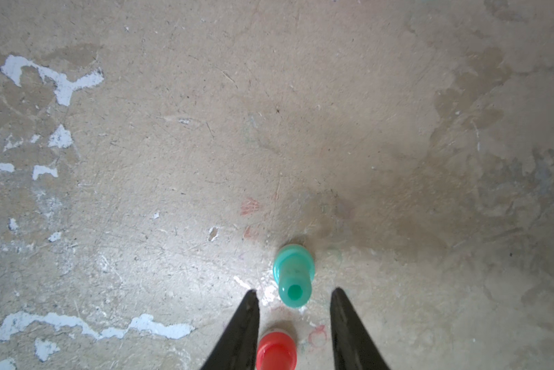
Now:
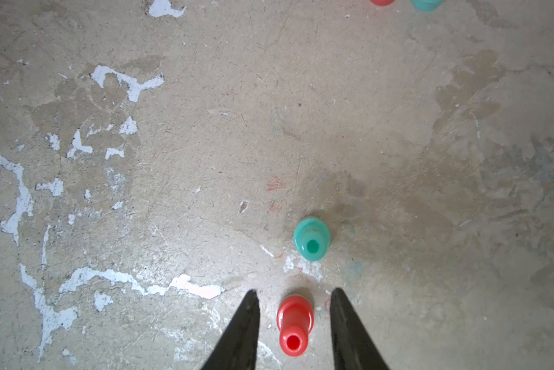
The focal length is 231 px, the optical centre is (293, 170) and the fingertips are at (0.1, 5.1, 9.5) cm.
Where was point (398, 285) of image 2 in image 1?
[388, 313]
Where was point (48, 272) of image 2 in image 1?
out of view
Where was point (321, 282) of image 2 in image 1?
[304, 314]
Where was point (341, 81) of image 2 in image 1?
[327, 82]
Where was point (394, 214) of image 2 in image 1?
[385, 237]
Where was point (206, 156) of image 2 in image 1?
[165, 174]
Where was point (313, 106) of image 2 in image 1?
[294, 113]
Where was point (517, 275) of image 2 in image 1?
[508, 296]
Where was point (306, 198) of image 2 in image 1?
[286, 222]
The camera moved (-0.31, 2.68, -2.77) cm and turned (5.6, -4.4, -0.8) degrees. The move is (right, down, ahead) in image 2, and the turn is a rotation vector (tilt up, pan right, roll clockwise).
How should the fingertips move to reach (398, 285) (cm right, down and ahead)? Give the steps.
Match in image 1: (388, 313)
Lens distortion: small
With the camera's turn undone = (388, 313) rotated by (-5.6, 4.4, 0.8) degrees = (415, 354)
Shift in y = 354 - 285 = 69 px
Pixels from centre = 354 - 170 = 184 px
Depth = (focal length · move down - pixels from centre · move ahead) / shift = (231 · 2.68 - 184 · (-2.77)) / 69 = (619.08 - (-509.68)) / 69 = 1128.76 / 69 = 16.4 cm
Right of the camera ≈ 7.5 cm
Down from the camera ≈ 7.6 cm
Offset = (right, down, depth) - fingertips = (7.5, 7.6, 16.4) - (0.1, 5.1, 9.5) = (7.4, 2.5, 6.9) cm
Between the fingers? no
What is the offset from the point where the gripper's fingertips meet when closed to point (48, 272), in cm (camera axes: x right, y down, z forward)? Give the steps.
Match in image 1: out of view, so can't triangulate
Depth by eye ≈ 18.1 cm
Right of the camera ≈ -19.3 cm
Down from the camera ≈ 7.5 cm
Offset = (right, down, depth) - fingertips = (-19.3, 7.5, 18.1) - (0.1, 5.1, 9.5) = (-19.4, 2.4, 8.6) cm
Between the fingers? no
